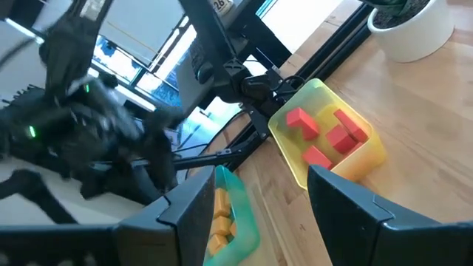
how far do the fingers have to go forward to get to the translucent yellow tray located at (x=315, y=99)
353mm
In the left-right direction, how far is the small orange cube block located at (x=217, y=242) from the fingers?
55mm to the left
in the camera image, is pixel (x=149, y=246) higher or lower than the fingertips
Lower
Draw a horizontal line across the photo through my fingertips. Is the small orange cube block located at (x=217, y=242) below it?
Yes
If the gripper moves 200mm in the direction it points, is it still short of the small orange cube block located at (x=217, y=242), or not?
Yes
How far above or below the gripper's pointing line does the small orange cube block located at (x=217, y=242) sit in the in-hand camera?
302mm down
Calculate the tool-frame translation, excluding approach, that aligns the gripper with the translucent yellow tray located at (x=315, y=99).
131mm to the right and 43mm down
